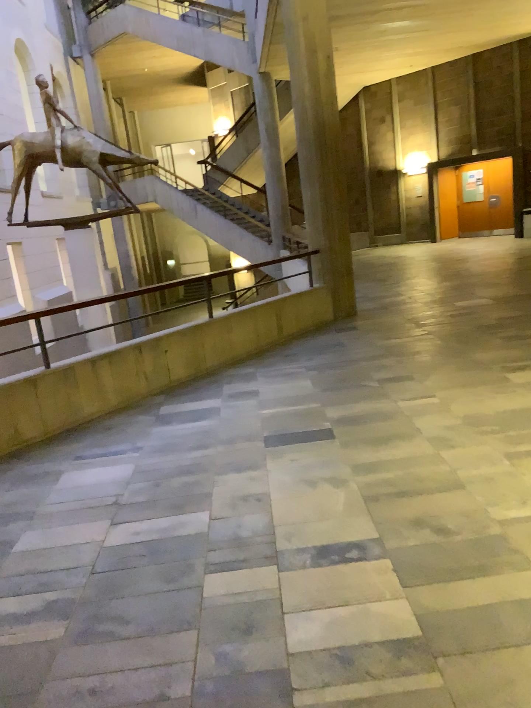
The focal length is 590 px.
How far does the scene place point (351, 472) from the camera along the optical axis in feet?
10.3

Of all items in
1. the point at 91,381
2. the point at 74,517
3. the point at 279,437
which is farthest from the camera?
the point at 91,381

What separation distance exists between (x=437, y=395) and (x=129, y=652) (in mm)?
2815

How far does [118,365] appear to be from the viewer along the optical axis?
4879mm

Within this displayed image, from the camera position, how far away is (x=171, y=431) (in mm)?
4137

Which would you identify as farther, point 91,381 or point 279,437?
point 91,381

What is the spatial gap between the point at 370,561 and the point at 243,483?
99cm

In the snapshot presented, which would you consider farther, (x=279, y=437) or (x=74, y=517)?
(x=279, y=437)

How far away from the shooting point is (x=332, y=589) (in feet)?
7.26

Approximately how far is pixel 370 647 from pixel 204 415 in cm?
267

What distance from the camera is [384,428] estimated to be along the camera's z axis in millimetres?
3695

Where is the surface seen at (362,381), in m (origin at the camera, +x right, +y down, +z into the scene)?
(0.78, 0.28, 4.72)

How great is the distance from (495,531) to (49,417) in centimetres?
322

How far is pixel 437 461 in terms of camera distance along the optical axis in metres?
3.14

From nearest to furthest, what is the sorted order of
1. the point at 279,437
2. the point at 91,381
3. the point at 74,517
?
the point at 74,517
the point at 279,437
the point at 91,381

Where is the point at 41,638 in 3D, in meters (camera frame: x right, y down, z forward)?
(-0.81, 1.06, 2.13)

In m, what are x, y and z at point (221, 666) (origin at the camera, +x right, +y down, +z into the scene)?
(-0.14, 1.03, 1.90)

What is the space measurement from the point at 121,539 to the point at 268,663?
111cm

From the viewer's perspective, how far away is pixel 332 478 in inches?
122

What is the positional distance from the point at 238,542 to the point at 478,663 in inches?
44.6

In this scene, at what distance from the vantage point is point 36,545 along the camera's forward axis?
281cm

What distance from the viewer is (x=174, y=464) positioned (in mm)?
3537
